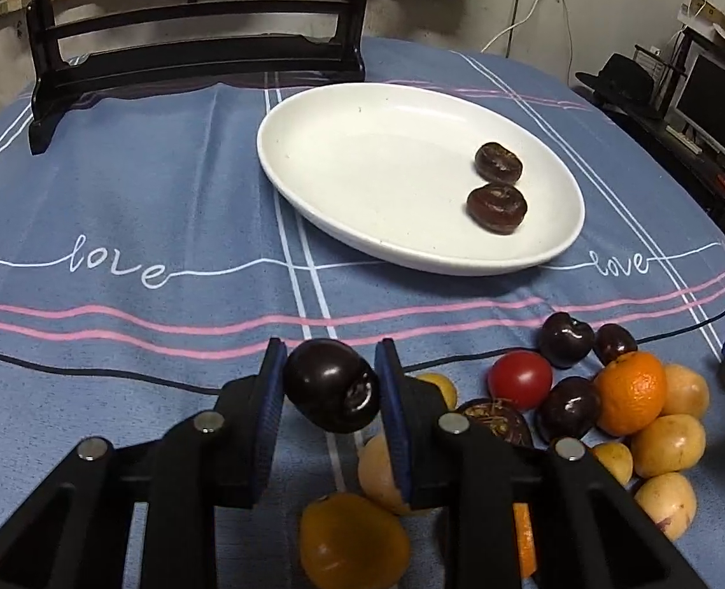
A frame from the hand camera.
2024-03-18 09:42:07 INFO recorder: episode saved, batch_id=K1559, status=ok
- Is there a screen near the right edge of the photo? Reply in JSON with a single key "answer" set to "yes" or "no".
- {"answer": "yes"}
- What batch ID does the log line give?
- The batch ID is K1559.
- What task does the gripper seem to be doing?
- moving dark fruit to the plate
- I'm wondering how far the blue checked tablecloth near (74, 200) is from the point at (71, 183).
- 2.7 centimetres
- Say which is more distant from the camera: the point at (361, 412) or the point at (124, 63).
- the point at (124, 63)
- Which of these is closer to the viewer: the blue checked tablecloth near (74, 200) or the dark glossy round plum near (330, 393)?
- the dark glossy round plum
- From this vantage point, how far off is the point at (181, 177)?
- 25.0 centimetres
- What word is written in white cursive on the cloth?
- love
